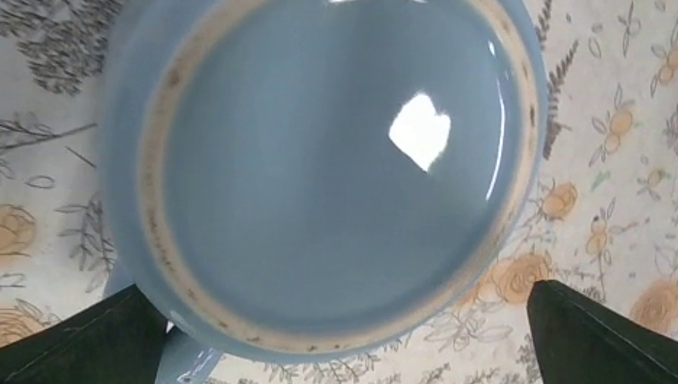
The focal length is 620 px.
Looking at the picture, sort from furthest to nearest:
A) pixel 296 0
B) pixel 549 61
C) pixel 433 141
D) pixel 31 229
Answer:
pixel 549 61, pixel 31 229, pixel 433 141, pixel 296 0

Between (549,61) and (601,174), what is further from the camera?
(601,174)

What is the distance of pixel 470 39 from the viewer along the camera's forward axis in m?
0.13

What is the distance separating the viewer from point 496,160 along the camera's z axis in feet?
0.48

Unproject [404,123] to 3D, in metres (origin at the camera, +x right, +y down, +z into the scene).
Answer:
(0.014, -0.015, 0.135)

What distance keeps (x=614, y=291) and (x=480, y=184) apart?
209 millimetres

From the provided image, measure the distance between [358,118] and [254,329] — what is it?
5.1 centimetres

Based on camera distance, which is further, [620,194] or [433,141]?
[620,194]

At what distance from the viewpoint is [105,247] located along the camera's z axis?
206 mm

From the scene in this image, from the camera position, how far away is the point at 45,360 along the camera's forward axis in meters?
0.09

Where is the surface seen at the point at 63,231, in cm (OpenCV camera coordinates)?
(-8.7, 1.2, 19.9)

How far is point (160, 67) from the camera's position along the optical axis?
11.0cm

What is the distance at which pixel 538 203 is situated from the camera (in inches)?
10.72

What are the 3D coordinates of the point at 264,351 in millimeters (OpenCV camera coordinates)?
(-17, 36, 139)

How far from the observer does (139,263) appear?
12.4cm

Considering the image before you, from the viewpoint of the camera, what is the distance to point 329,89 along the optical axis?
12.4cm

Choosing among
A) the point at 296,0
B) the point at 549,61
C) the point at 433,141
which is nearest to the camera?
the point at 296,0

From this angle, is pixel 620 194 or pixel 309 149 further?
pixel 620 194

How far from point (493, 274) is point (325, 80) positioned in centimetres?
18.1

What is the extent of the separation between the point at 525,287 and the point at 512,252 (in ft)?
0.08

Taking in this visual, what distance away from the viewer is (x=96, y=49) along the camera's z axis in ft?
0.60

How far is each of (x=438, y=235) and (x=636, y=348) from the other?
2.39 inches

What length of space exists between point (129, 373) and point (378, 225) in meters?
0.06
